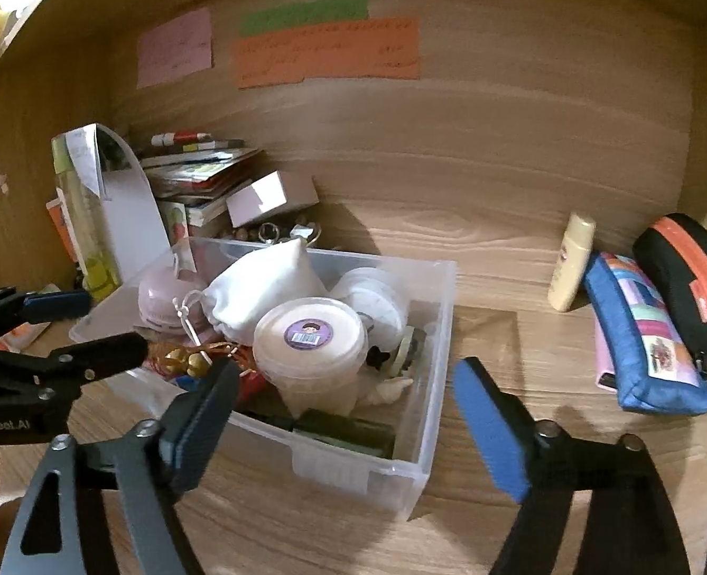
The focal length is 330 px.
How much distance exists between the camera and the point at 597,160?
9.57 inches

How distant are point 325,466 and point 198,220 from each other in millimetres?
262

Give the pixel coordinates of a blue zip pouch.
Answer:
(641,339)

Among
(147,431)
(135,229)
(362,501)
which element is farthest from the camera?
(135,229)

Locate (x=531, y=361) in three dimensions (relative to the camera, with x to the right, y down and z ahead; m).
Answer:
(0.155, 0.065, 0.248)

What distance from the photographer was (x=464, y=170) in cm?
30.0

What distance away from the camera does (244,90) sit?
12.20 inches

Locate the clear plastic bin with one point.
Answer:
(425, 403)

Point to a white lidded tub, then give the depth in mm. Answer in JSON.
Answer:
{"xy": [311, 345], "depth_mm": 184}

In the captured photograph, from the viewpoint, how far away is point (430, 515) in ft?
0.506

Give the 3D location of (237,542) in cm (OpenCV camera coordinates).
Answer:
(-6.5, 14.8, 13.7)

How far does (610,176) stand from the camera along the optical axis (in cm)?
24.6

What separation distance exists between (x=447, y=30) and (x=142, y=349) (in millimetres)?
344

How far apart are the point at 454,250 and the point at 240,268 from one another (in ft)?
0.758

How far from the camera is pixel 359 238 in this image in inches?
14.74

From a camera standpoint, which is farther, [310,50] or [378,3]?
[310,50]

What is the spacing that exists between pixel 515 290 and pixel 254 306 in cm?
27.6

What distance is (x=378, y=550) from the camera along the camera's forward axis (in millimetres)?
137

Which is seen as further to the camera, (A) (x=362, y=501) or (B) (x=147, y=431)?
(A) (x=362, y=501)

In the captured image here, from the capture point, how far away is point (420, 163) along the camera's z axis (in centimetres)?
30.9
